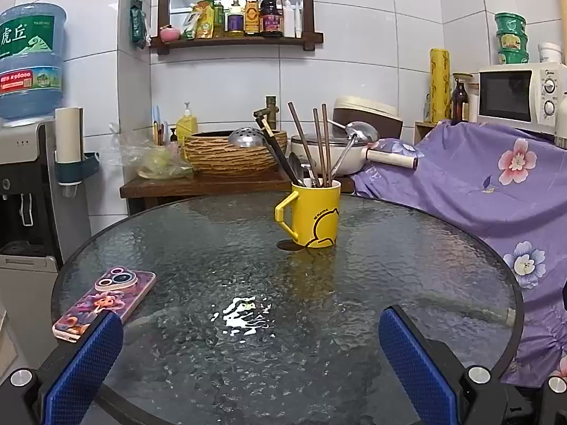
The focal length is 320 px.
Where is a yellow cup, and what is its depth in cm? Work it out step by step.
Pixel: (314, 208)
Edges: (307, 186), (307, 246)
Span in the image = 246 - 186 = 60 px
Real span ~ 10.3 cm
Depth = focal length * real span / span in the image = 320 * 10.3 / 60 = 54.9 cm
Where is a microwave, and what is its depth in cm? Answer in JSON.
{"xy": [503, 97], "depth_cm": 87.2}
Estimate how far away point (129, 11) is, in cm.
98.3
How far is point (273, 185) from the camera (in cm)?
103.7
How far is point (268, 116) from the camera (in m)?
1.333
